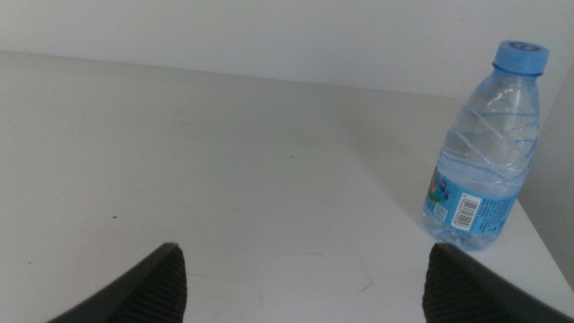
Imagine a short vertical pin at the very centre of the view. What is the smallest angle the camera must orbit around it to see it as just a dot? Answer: approx. 56°
